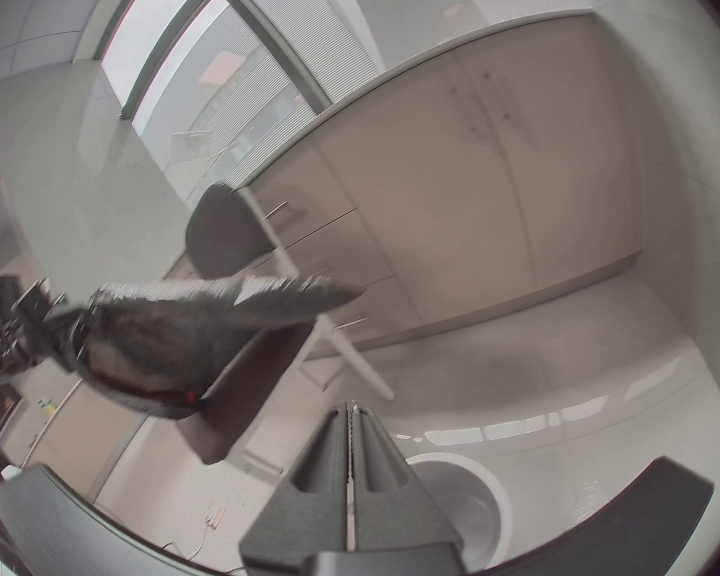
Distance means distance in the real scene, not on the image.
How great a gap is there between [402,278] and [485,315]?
1.164 feet

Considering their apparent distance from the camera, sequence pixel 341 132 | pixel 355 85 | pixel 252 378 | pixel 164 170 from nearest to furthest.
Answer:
1. pixel 252 378
2. pixel 341 132
3. pixel 355 85
4. pixel 164 170

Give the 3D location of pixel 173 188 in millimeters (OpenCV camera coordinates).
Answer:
(-1273, -686, 1175)

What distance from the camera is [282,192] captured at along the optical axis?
0.567 meters

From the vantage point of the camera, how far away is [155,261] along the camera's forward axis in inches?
40.35

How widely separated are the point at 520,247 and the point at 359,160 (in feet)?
1.544

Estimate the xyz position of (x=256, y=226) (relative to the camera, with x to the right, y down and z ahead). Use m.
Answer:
(-0.209, -0.124, 0.422)

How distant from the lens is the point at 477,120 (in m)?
0.387

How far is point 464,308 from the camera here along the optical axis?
68.4cm

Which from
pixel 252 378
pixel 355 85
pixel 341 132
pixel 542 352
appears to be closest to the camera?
pixel 252 378

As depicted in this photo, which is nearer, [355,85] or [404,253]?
[404,253]

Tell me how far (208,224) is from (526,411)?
0.916m

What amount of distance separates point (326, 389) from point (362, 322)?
35.6 cm

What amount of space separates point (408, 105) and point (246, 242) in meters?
0.457

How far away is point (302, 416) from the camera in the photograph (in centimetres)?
84.2

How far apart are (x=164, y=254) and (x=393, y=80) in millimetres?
1471

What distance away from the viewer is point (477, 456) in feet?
1.457

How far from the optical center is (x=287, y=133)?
85.6 cm

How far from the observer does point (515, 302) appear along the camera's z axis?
0.689 metres

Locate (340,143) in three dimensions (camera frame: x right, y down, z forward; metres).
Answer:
(-0.042, -0.337, 0.472)

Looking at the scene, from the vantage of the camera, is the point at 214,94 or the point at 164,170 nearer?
the point at 214,94

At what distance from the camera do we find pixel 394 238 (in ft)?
1.953

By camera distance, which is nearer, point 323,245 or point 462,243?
point 462,243
